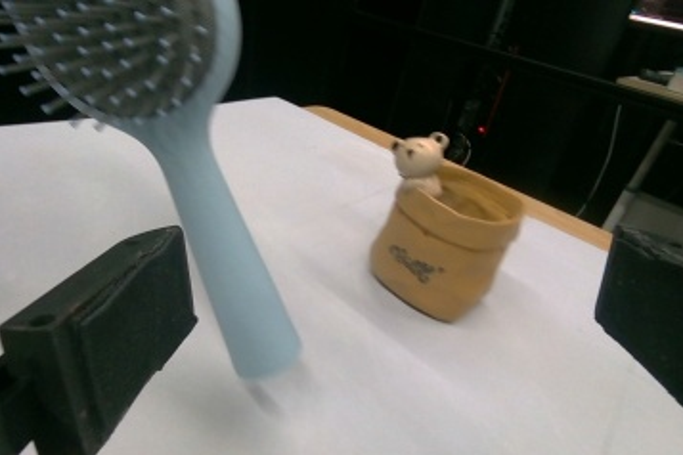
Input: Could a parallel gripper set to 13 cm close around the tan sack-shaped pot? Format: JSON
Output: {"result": true}
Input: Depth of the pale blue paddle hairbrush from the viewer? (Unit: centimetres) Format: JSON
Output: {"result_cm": 13.2}
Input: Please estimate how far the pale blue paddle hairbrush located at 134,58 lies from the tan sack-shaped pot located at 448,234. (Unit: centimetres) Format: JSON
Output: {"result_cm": 16.9}
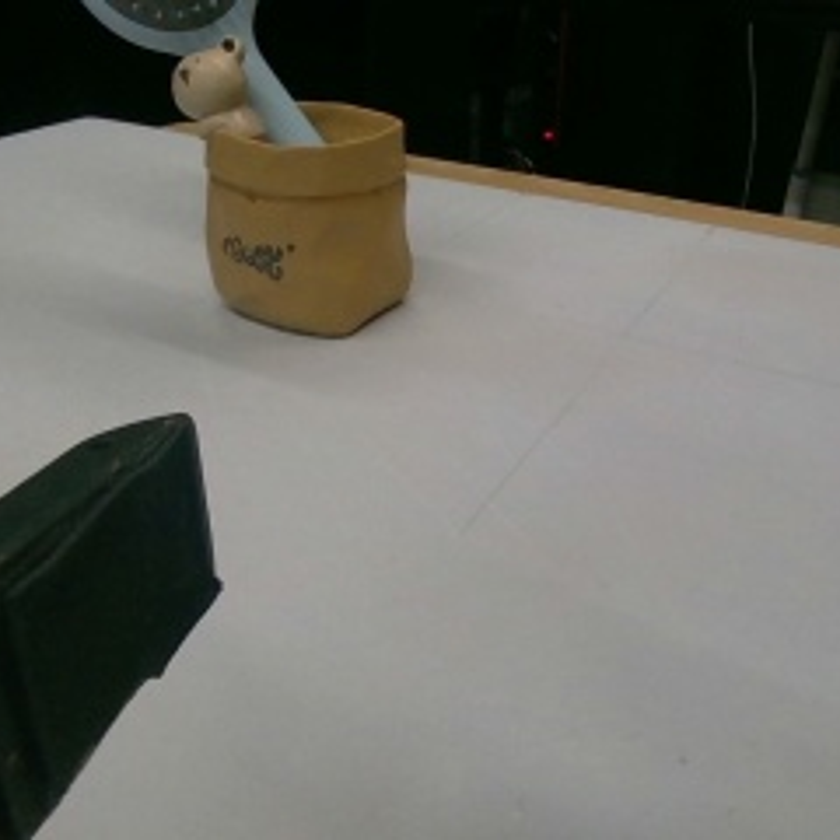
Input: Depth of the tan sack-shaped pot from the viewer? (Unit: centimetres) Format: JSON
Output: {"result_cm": 28.6}
